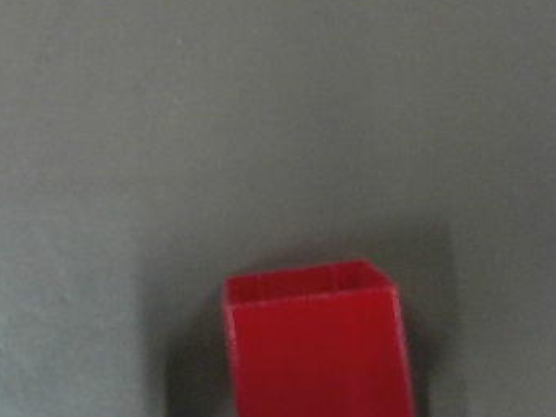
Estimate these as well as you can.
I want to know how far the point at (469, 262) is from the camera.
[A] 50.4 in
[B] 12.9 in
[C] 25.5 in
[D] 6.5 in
[D]
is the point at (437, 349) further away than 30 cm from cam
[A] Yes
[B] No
[B]
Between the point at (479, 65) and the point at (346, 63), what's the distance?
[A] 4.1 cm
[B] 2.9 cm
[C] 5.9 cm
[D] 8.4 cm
[B]
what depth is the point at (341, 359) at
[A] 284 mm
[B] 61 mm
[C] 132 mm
[C]
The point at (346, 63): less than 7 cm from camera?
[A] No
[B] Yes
[A]
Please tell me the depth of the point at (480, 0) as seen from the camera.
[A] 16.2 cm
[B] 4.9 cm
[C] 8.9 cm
[A]
